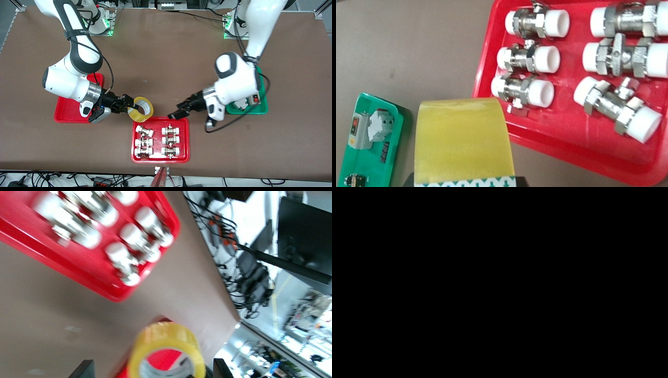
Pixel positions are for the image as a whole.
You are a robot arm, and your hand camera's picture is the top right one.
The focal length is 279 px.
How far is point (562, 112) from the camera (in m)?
0.427
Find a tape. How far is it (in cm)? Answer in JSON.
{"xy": [464, 144], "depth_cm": 14.9}
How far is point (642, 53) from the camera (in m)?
0.321
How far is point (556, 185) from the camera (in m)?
0.420
